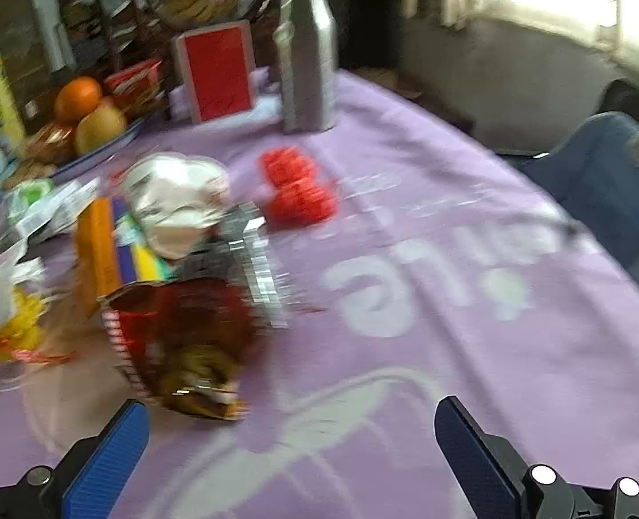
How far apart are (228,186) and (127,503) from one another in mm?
272

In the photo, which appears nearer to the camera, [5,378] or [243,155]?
[5,378]

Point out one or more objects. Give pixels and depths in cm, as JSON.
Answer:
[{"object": "red snack bag", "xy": [183, 341], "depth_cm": 15.0}]

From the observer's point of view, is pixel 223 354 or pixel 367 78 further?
pixel 367 78

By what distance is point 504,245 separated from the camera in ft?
0.784

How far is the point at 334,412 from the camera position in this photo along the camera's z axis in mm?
156

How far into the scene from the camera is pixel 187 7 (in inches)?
17.88

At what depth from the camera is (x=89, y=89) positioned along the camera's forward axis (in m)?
0.402

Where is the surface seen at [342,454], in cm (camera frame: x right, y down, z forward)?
(1.1, 8.6, 14.0)

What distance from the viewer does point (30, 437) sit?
0.134m

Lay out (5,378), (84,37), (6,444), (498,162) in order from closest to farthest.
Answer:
(6,444) → (5,378) → (498,162) → (84,37)

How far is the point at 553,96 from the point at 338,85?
79.0 centimetres

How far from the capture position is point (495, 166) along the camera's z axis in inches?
12.75

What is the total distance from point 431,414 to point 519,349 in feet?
0.228

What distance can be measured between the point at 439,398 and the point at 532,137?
3.907 ft

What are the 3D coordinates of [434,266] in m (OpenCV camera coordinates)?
(0.077, 0.004, 0.227)

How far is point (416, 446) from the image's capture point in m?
0.140

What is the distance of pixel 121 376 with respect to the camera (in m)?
0.170
